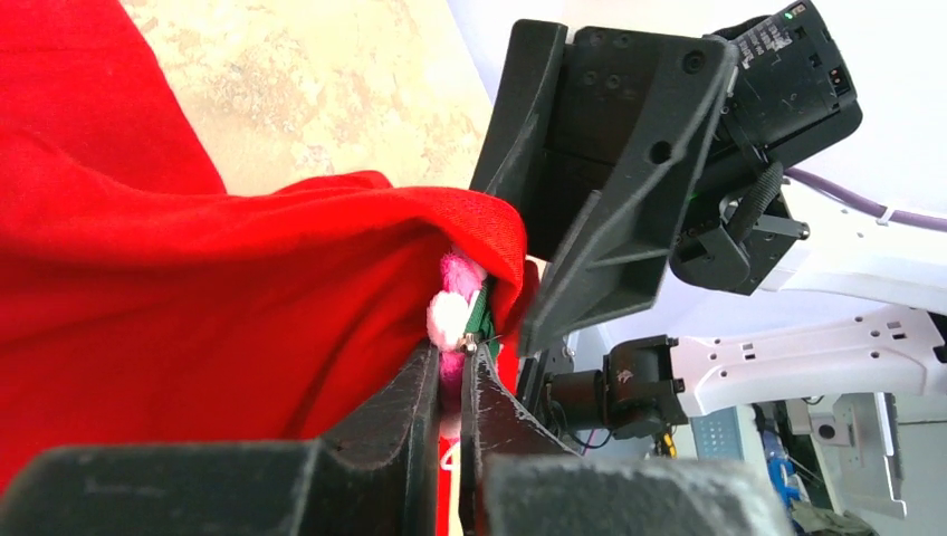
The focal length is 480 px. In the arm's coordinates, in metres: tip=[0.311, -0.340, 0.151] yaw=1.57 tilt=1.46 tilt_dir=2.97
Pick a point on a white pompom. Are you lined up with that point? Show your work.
White pompom: pixel (448, 309)
Where the gripper would land if lowered straight down: (396, 363)
Error right in the picture ≈ -0.015 m (measured in the arm's xy plane; from this camera angle, the point appears right of the landing spot)
Error up in the picture ≈ 0.005 m
Picture right, in the arm's axes = (cos(yaw), sin(yaw)) = (cos(1.57), sin(1.57)) = (0.001, 1.000)
Picture up, in the arm's axes = (-sin(yaw), cos(yaw)) = (-1.000, 0.001)
Move = error right × picture right + error up × picture up = -0.015 × (0.001, 1.000) + 0.005 × (-1.000, 0.001) = (-0.005, -0.015) m
Target = tip + move = (0.311, -0.340) + (-0.005, -0.015) = (0.306, -0.355) m
Distance to move = √((-0.005)² + (-0.015)²) = 0.016 m
Lined up (within 0.02 m)? 0.016 < 0.02, so yes
